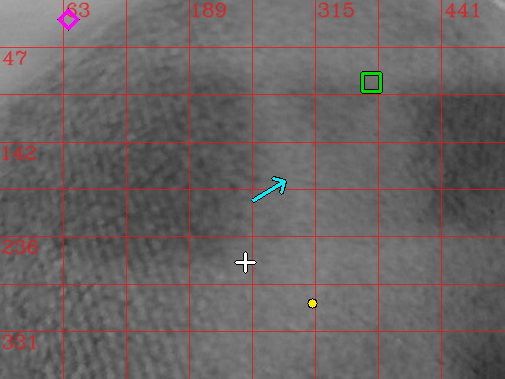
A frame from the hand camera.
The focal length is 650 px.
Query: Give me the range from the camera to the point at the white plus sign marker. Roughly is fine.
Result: 11 cm
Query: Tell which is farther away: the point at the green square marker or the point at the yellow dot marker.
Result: the point at the green square marker
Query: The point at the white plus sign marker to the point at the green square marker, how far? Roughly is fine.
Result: 5 cm
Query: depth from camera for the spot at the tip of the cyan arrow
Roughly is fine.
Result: 13 cm
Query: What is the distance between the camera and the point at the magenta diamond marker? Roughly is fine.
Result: 14 cm
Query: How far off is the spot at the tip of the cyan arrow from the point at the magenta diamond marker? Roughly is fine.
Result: 6 cm
